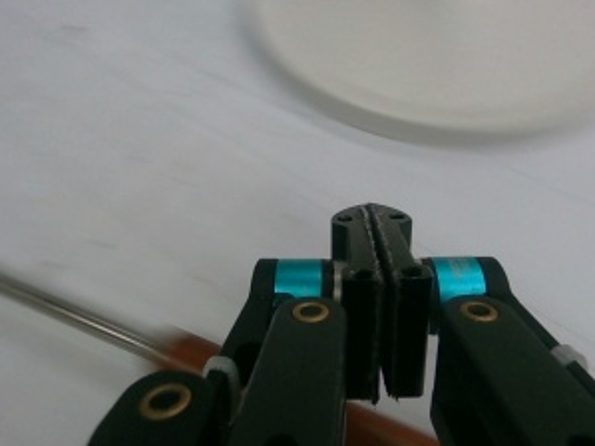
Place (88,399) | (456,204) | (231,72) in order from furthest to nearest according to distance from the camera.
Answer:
(231,72) → (456,204) → (88,399)

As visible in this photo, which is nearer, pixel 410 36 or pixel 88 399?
pixel 88 399

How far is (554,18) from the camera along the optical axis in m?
0.199

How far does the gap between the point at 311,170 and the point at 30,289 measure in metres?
0.112

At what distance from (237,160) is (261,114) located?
27 mm

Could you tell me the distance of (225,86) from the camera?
207 millimetres

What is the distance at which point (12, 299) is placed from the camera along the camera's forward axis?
157 mm

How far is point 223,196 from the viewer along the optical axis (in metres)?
0.174

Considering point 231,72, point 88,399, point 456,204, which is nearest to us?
point 88,399

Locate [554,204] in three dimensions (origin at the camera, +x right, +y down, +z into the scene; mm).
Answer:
(99, -7, 160)

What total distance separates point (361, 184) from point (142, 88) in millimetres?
117

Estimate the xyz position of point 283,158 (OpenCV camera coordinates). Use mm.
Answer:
(-5, -27, 181)

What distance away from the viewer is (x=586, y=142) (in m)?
0.174

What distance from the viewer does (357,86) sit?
0.185 m

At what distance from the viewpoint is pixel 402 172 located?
17.3 centimetres

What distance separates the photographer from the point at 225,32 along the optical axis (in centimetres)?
22.9

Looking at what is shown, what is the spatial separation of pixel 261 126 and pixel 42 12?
0.520 feet

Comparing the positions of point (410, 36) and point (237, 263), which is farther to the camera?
point (410, 36)

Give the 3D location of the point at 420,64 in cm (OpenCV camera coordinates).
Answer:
(5.5, -7.0, 18.9)

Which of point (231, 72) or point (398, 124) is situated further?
point (231, 72)

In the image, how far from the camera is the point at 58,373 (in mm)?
142

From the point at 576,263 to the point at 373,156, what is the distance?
8.5cm

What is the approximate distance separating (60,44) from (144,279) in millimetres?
153
